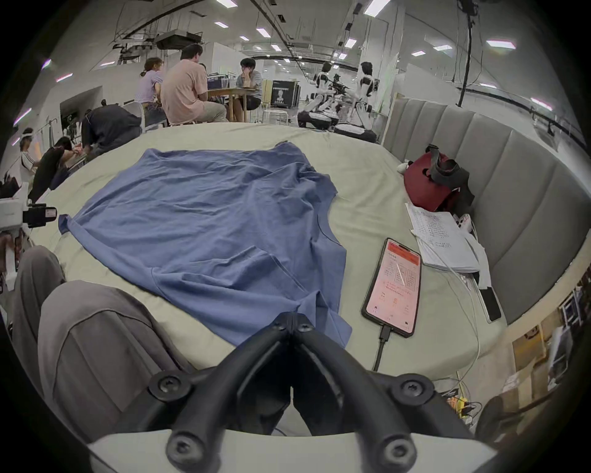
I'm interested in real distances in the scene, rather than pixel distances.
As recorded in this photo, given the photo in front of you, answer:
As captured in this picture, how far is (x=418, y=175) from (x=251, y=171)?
0.47 m

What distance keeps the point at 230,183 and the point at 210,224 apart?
0.12m

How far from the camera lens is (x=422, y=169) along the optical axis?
41.7 cm

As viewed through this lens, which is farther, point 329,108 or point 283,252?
point 329,108

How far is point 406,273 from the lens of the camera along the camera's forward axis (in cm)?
23.5

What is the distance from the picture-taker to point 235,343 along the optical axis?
0.15m

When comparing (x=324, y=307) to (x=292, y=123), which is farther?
(x=292, y=123)

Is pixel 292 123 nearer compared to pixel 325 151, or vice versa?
pixel 325 151

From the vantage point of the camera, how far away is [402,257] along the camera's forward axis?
0.26m

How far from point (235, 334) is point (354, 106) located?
3.25 m

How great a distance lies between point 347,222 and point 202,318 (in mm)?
276

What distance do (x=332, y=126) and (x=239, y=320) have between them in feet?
12.87

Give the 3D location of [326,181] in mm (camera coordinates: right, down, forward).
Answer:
(69, -124, 374)

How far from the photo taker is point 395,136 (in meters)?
0.75

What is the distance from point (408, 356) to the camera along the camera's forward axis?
0.15 meters

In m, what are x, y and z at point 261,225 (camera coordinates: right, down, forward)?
(-0.054, -0.018, 0.271)

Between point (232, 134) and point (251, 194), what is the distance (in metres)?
0.55

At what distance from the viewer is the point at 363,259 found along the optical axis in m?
0.26

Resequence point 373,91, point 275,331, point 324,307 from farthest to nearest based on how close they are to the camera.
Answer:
point 373,91
point 324,307
point 275,331

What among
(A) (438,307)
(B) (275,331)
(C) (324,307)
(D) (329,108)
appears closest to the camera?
(B) (275,331)

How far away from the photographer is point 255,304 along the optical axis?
0.18 m

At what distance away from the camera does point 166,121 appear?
1.38 meters

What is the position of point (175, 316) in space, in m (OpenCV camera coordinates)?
(-0.137, 0.091, 0.156)
